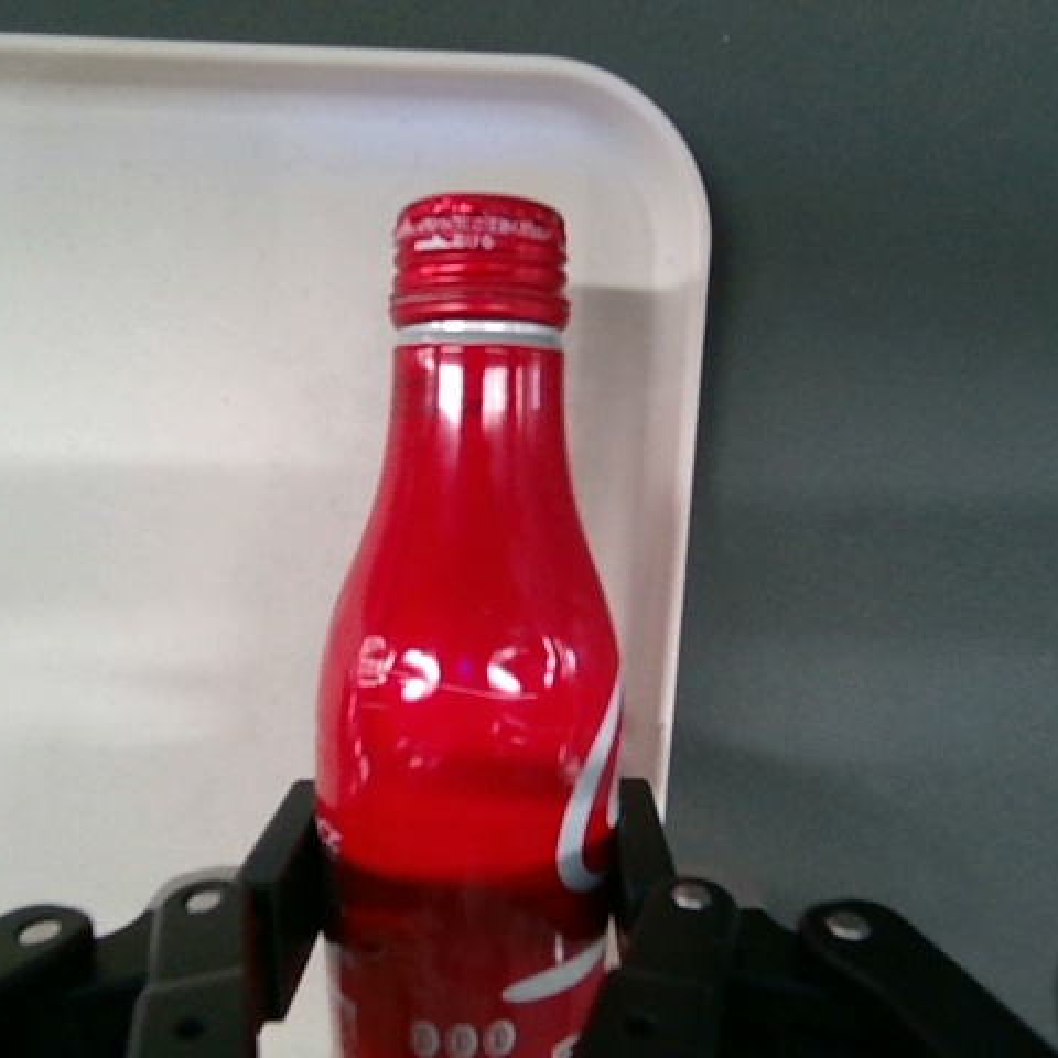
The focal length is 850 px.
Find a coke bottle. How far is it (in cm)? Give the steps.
Position in the image: (470, 666)
Edge pixels: (331, 625), (611, 625)
Apparent size = 611 − 331 = 280 px
Physical size ≈ 4.2 cm
Depth = focal length × physical size / apparent size = 850 × 4.2 / 280 = 12.8 cm
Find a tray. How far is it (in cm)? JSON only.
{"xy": [93, 263], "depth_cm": 18.2}
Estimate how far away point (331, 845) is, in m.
0.13
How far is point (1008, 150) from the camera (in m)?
0.17
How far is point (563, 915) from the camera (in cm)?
12.4
